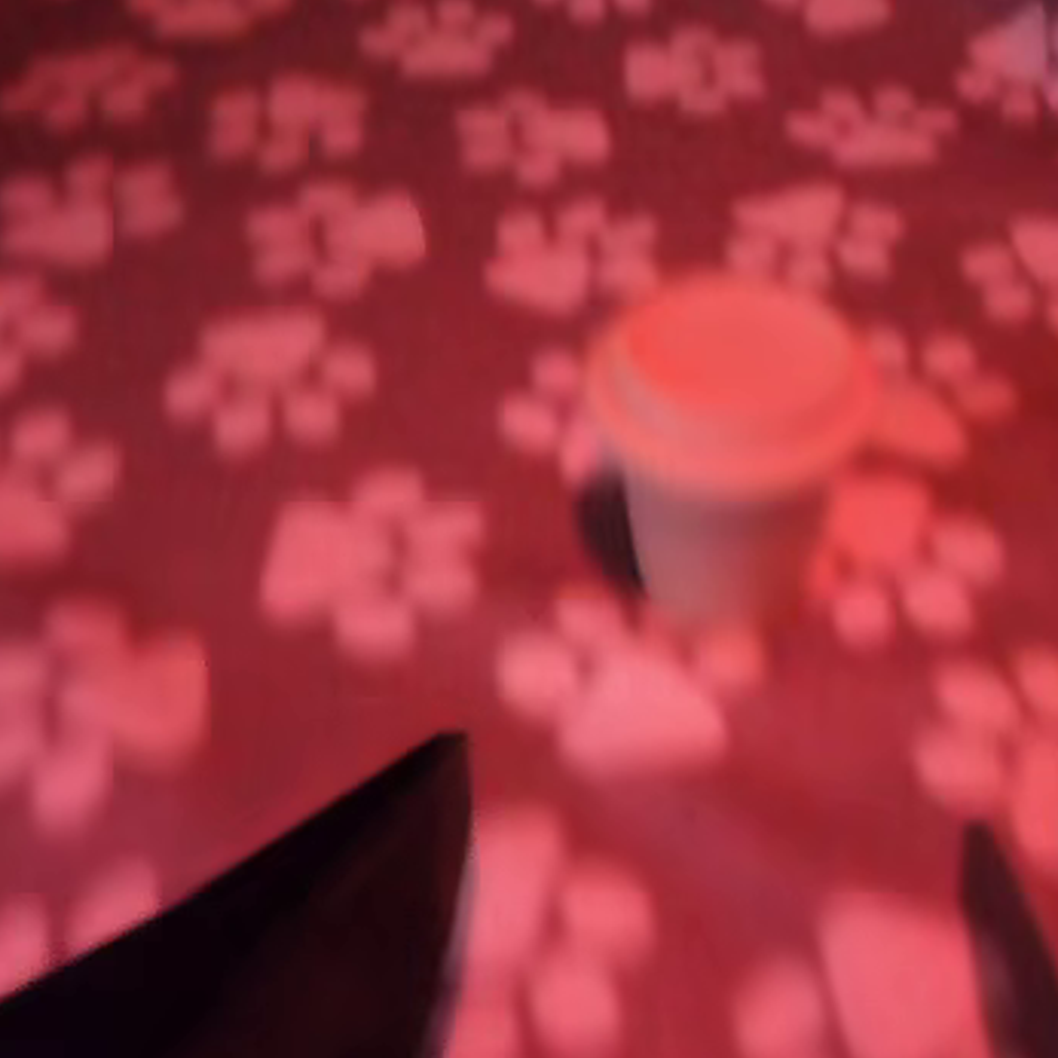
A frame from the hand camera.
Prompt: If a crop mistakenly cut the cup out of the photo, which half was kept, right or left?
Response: left

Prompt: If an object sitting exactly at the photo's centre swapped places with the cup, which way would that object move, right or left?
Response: right

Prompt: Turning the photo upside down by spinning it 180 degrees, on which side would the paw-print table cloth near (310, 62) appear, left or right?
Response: right

